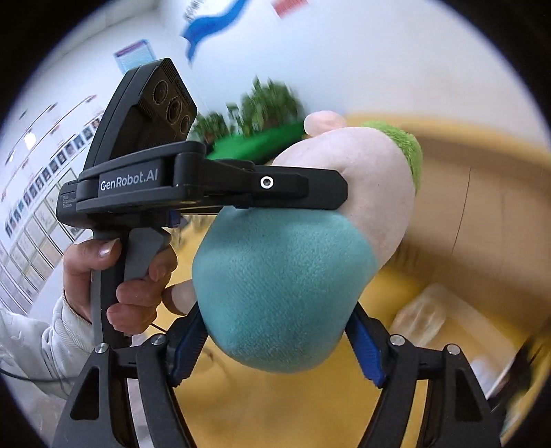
1. Verify: pixel [180, 392] has smaller depth from the camera than pixel [295, 403]. Return a boolean.
false
2. At what distance from the camera does pixel [411, 306] appear? Use cm. A rough figure will do.
19 centimeters
3. Depth estimate for pixel [137, 264], please. Use cm. A rough figure will do.
11 centimeters
4. How much distance separates the camera from pixel [162, 291]? Use cm. A rough figure will do.
12 centimeters
5. Guess how far pixel [258, 383] is from the lens. Use cm. A rough figure will do.
20 centimeters
6. Tell me the distance from the camera to pixel [104, 283]. Use cm. A rough figure will do.
11 centimeters
